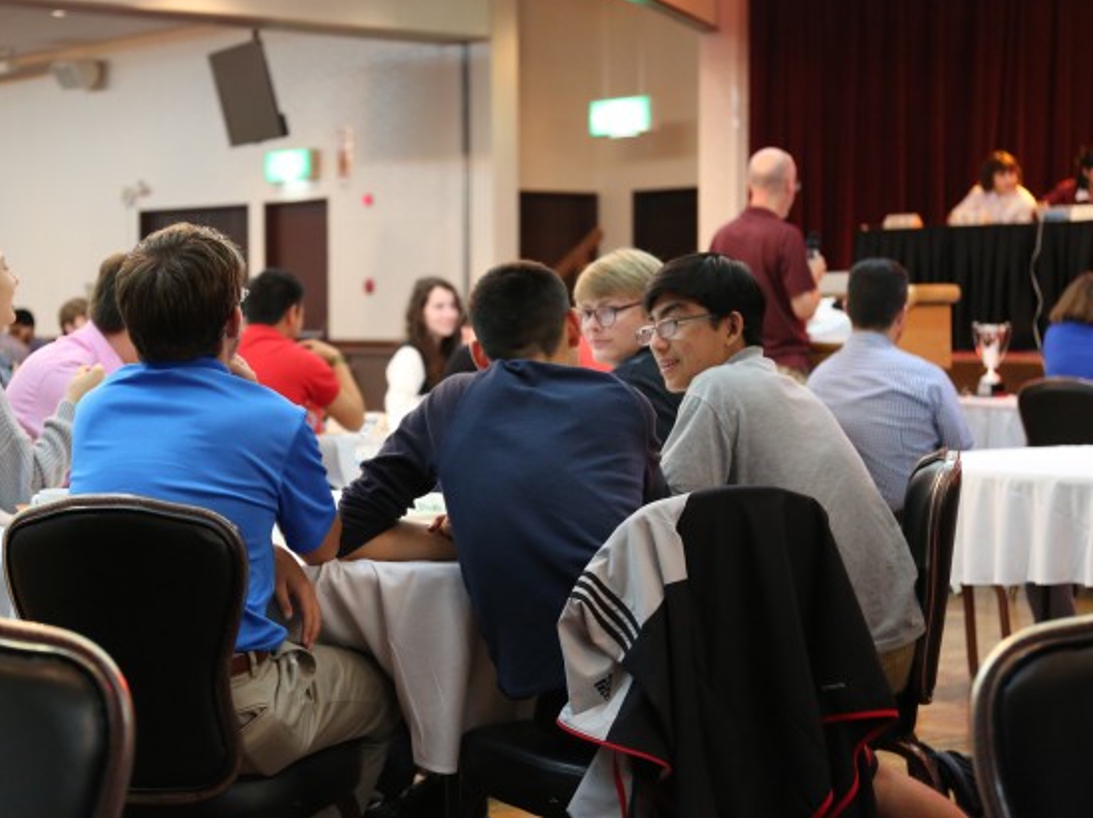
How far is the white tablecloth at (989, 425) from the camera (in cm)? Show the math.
Edge pixels: (961, 396), (1025, 445)
Physical span ≈ 34.2 cm
Span in the image = √((1025 − 961)² + (445 − 396)²) = 81 px
Focal length ≈ 1740 px
Depth = focal length × physical span ÷ span in the image = 1740 × 34.2 ÷ 81 = 734.7 cm
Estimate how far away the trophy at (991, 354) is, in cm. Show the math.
Edge pixels: (991, 323), (991, 396)
Physical span ≈ 32.6 cm
Span in the image = 396 − 323 = 73 px
Depth = focal length × physical span ÷ span in the image = 1740 × 32.6 ÷ 73 = 777.0 cm
